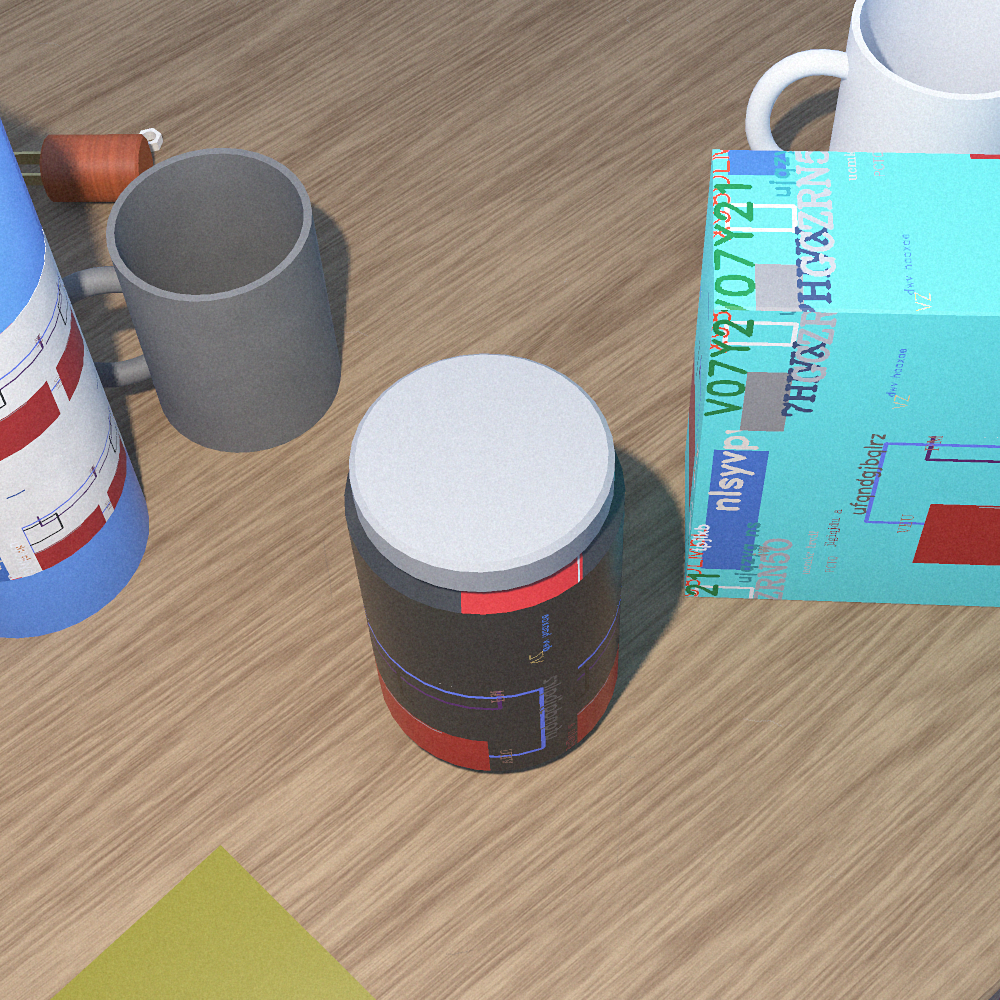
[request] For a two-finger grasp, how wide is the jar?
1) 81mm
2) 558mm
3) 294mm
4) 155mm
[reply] 1)
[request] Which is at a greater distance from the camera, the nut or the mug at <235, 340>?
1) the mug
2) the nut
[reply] 2)
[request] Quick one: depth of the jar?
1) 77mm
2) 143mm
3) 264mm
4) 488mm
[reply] 4)
